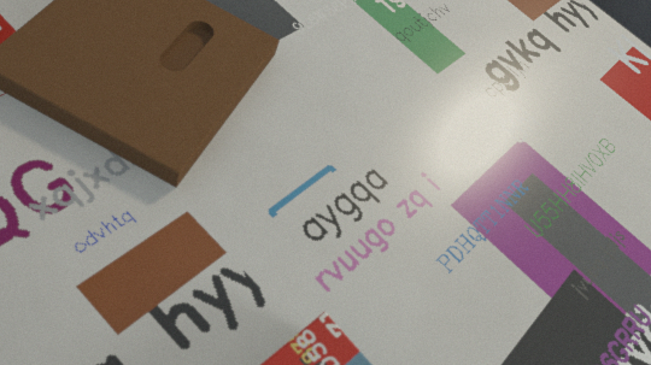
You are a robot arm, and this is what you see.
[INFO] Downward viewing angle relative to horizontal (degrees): 51 deg
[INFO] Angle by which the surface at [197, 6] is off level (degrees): 0 deg
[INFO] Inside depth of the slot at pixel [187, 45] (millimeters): 4 mm
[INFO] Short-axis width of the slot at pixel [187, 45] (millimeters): 11 mm
